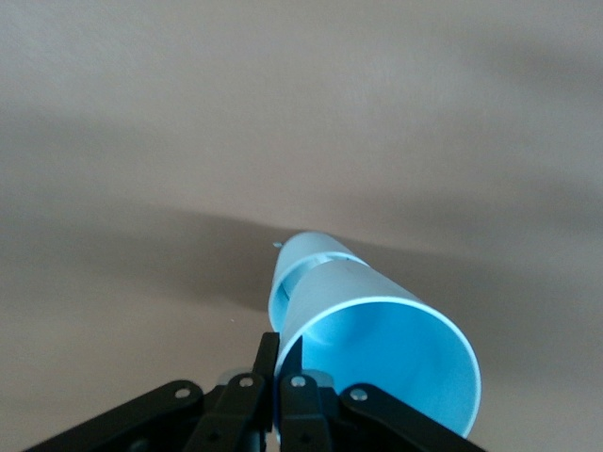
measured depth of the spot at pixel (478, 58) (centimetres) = 28.4
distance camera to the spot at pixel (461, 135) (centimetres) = 29.9
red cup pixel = can't see any red cup
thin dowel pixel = not in this picture
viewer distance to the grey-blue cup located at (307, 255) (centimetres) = 25.2
